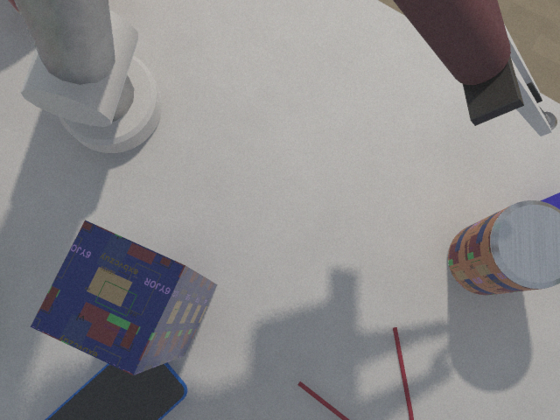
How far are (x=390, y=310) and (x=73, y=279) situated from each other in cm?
30.1

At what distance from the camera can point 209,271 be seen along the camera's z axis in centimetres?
56.1

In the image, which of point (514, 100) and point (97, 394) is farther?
point (97, 394)

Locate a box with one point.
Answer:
(123, 302)

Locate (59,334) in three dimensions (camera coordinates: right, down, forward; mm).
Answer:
(-129, 73, 354)

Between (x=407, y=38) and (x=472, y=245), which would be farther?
(x=407, y=38)

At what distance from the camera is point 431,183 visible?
577mm

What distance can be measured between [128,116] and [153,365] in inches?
9.62

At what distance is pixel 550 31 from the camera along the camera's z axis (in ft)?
4.174

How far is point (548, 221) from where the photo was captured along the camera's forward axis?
0.447 m

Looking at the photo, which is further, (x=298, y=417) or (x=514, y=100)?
(x=298, y=417)

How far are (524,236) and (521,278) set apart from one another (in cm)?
3.1

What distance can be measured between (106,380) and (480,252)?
1.106 feet

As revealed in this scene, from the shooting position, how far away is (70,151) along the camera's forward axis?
581 mm

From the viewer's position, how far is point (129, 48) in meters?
0.487

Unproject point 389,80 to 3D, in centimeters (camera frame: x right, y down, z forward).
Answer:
(10.8, -12.8, 59.5)

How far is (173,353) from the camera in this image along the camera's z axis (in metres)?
0.472

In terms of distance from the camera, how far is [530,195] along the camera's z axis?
575mm

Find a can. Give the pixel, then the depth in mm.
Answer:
(509, 250), 443 mm
